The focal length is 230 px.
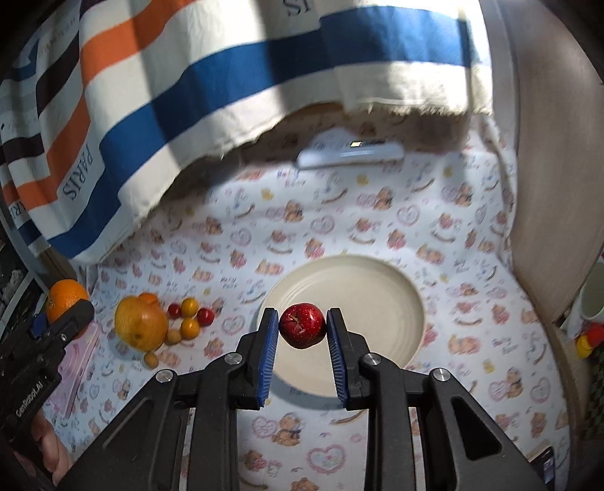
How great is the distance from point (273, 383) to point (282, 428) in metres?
0.054

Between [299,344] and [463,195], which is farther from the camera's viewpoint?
[463,195]

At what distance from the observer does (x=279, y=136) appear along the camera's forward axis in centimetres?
36.4

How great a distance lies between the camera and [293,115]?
1.174 feet

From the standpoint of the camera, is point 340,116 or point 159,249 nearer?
point 340,116

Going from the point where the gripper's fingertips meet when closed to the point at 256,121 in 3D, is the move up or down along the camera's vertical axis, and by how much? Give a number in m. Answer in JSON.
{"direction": "up", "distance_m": 0.180}

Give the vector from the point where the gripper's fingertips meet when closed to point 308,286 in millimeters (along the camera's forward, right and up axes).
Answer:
(186, 7, -6)

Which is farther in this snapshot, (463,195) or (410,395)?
(463,195)

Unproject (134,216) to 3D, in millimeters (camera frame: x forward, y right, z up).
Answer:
(221, -200, 45)

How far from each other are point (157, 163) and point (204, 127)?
0.073 metres

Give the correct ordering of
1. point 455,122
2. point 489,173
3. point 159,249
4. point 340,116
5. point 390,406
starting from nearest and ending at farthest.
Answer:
1. point 390,406
2. point 455,122
3. point 489,173
4. point 340,116
5. point 159,249

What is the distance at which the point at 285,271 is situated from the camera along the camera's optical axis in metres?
0.362

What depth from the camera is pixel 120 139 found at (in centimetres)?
17.1

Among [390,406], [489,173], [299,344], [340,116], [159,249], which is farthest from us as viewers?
[159,249]

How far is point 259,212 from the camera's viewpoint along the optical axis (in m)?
0.330

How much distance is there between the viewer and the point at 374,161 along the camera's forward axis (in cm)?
26.2

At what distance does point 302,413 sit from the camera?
195 mm

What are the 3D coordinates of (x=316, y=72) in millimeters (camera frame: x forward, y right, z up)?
(239, 19, 244)

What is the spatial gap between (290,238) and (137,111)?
0.287 meters

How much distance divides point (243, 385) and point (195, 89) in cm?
25.5

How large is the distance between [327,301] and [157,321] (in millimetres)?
233

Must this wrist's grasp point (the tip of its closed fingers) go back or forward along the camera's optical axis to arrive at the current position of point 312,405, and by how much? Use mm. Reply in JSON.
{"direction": "forward", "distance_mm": 71}

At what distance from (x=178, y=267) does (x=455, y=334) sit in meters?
0.470

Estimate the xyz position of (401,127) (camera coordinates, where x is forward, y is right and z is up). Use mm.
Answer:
(325, 169, 215)

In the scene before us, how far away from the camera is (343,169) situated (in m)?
0.281

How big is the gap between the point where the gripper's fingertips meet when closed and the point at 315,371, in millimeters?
130

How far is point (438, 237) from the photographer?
30.7 cm
